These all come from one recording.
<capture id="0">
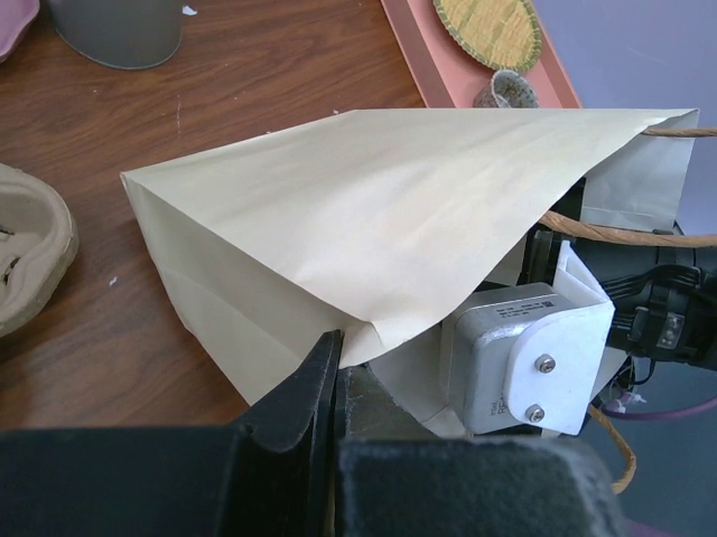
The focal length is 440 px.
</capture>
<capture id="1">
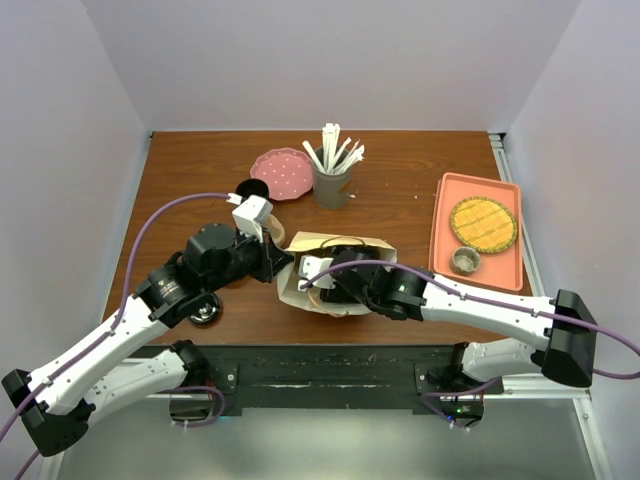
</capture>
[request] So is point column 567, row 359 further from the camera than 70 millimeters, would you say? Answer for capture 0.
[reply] Yep
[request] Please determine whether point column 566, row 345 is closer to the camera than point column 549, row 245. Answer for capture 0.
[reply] Yep
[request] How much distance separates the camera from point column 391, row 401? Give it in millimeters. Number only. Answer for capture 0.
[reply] 91
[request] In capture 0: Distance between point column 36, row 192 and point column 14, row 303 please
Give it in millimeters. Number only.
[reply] 72
